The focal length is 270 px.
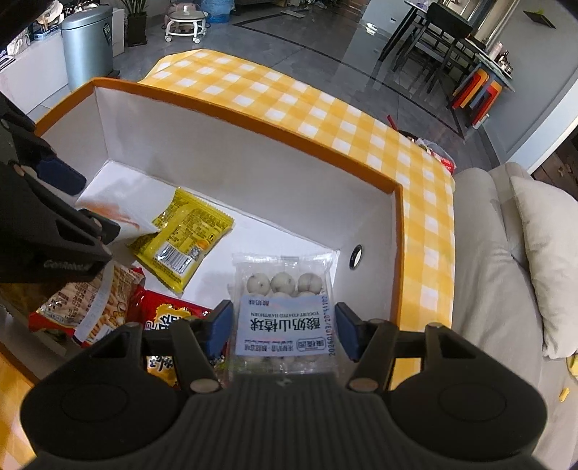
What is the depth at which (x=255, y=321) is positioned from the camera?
0.420 ft

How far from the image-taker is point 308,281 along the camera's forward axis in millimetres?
143

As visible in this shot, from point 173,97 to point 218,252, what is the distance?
5.67 inches

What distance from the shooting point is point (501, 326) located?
35.6 centimetres

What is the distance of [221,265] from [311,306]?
133 mm

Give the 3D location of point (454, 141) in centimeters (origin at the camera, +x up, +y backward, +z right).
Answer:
(76.1, -163.0, 126.0)

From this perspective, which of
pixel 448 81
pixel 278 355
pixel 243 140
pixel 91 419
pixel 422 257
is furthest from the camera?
pixel 448 81

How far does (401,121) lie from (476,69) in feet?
4.032

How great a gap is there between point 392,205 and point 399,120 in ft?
5.238

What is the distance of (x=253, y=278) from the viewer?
144 millimetres

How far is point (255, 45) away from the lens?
1.463 meters

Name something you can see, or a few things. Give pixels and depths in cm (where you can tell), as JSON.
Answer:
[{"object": "pale sofa", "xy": [506, 271], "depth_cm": 41.5}, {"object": "cushion", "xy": [549, 260]}]

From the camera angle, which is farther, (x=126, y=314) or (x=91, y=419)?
(x=126, y=314)

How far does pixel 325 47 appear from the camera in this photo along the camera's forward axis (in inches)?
71.14

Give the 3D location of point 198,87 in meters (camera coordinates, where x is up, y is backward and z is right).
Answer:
(0.254, -0.373, -0.141)

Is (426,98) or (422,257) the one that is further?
(426,98)

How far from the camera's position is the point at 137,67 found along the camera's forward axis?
3.388 feet

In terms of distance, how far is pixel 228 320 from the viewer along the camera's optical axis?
0.385 ft
